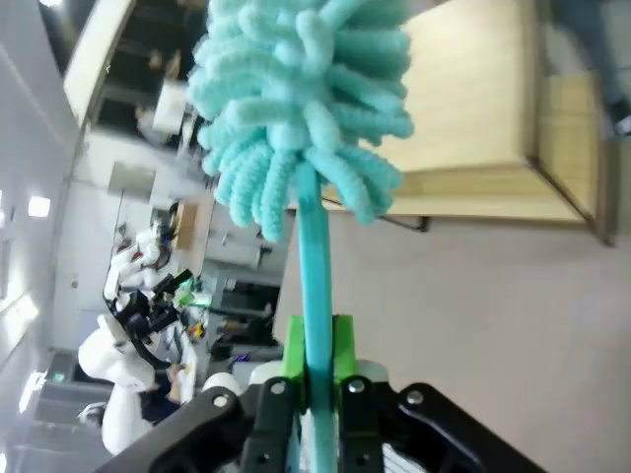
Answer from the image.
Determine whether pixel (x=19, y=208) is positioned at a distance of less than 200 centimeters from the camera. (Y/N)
N

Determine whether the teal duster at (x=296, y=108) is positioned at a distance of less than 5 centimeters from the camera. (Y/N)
N

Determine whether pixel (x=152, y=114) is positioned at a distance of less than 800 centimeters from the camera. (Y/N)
Y

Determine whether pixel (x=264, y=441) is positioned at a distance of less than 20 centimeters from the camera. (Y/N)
Y

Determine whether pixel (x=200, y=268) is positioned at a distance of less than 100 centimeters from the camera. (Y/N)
N

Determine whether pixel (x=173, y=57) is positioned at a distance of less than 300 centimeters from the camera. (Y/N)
N

